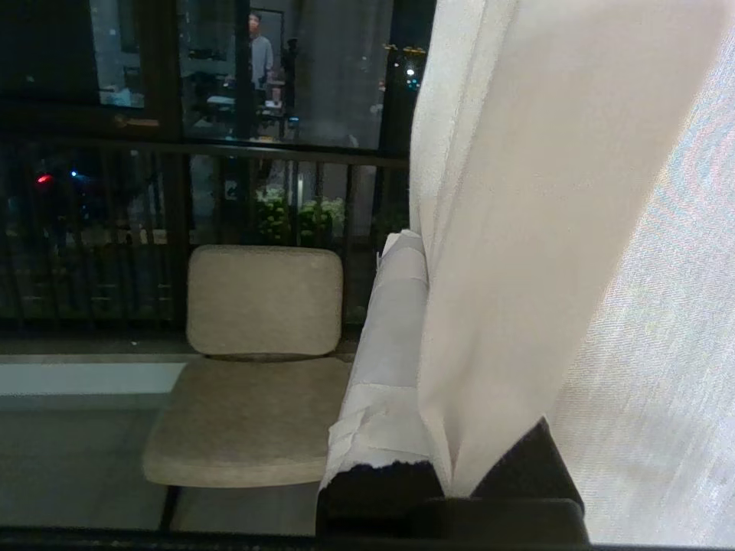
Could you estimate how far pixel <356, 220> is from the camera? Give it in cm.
186
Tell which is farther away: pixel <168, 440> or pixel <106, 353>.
pixel <106, 353>
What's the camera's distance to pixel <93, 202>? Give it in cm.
174
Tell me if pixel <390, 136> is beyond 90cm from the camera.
yes
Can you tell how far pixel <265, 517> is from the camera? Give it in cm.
156
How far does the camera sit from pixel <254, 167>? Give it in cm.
175
